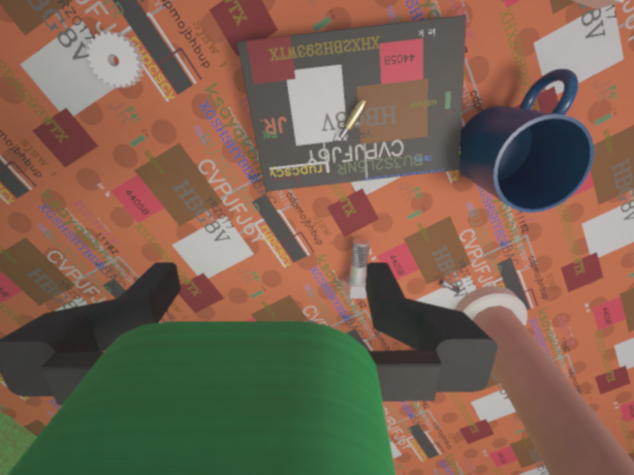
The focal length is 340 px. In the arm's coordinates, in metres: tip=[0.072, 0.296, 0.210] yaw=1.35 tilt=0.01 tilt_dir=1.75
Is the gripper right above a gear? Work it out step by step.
Gear: pixel (106, 64)
Spot straight below the gripper: (298, 162)
Gap right in the image ≈ -0.172 m
Gap up in the image ≈ 0.083 m
Image right, in the arm's axes = (cos(yaw), sin(yaw)) = (cos(1.35), sin(1.35)) = (0.219, 0.976)
Image up, in the arm's axes = (-sin(yaw), cos(yaw)) = (-0.976, 0.219)
Move = gap right × image right + gap up × image up = -0.172 × (0.219, 0.976) + 0.083 × (-0.976, 0.219) = (-0.119, -0.150) m
Target = tip + move = (0.072, 0.296) + (-0.119, -0.150) = (-0.047, 0.146) m
Distance to move = √((-0.119)² + (-0.150)²) = 0.191 m
Lined up (within 0.02 m)? 0.191 ≥ 0.02, so no
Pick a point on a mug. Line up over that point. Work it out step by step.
Mug: pixel (533, 154)
Spot straight below the gripper: (298, 162)
Gap right in the image ≈ 0.243 m
Gap up in the image ≈ 0.006 m
Image right, in the arm's axes = (cos(yaw), sin(yaw)) = (cos(1.35), sin(1.35)) = (0.219, 0.976)
Image up, in the arm's axes = (-sin(yaw), cos(yaw)) = (-0.976, 0.219)
Move = gap right × image right + gap up × image up = 0.243 × (0.219, 0.976) + 0.006 × (-0.976, 0.219) = (0.047, 0.238) m
Target = tip + move = (0.072, 0.296) + (0.047, 0.238) = (0.119, 0.534) m
Distance to move = √(0.047² + 0.238²) = 0.243 m
Lined up before the move (within 0.02 m)? 0.243 ≥ 0.02, so no
